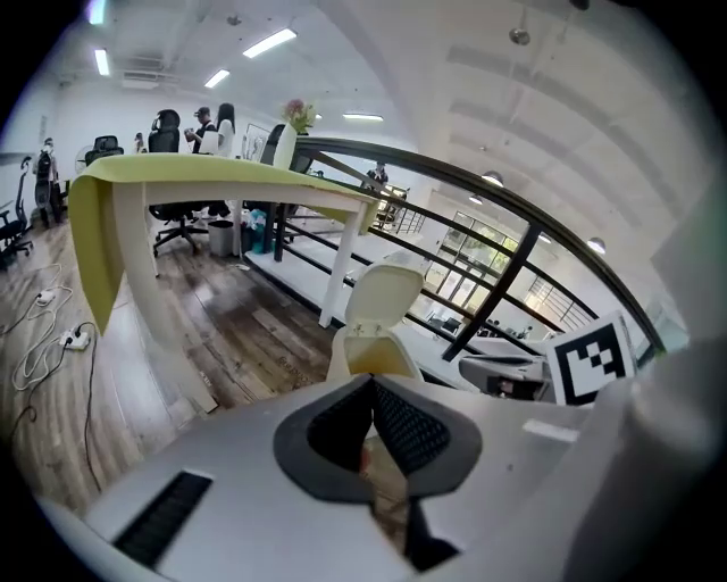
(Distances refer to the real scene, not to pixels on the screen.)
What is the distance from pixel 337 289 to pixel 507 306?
658.8cm

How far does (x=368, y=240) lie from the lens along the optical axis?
118.36 inches

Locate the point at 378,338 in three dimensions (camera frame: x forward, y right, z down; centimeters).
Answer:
(53.5, 4.5, 15.4)

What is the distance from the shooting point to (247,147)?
36.5 cm

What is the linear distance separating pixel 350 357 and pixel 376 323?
0.164 metres

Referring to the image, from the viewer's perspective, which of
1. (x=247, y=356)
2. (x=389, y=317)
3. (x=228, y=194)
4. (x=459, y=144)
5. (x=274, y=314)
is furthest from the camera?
(x=459, y=144)

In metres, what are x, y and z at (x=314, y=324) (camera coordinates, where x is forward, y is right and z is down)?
(0.987, -0.300, 0.206)

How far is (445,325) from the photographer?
5.409 m

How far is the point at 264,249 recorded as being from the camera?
4.340 feet

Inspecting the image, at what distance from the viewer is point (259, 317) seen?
2.915 ft

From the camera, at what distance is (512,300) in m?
0.674

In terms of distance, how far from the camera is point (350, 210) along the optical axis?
632 mm

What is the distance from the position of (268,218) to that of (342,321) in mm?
1018

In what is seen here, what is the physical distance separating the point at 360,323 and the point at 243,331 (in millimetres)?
687

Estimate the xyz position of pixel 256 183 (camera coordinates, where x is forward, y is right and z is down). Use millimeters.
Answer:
(260, -203, -199)

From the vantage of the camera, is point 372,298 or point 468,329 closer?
point 372,298

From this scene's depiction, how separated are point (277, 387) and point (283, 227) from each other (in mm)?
1044

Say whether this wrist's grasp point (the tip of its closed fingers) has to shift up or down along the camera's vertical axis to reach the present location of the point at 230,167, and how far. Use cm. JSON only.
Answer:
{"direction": "up", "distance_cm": 25.4}

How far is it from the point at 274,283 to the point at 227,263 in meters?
0.503

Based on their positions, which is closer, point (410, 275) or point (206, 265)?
point (410, 275)

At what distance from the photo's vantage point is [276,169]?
28.3cm

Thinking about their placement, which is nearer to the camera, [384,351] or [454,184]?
[384,351]

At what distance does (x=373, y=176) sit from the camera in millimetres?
3096

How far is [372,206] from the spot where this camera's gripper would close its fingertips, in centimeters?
71.3

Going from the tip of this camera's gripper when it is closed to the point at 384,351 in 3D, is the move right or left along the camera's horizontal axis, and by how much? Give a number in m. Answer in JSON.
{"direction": "right", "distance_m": 0.058}

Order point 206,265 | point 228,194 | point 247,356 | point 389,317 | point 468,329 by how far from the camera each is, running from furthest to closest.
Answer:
point 206,265, point 468,329, point 247,356, point 389,317, point 228,194

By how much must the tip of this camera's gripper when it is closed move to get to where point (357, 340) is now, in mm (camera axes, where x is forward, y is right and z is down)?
(405, -31, 102)
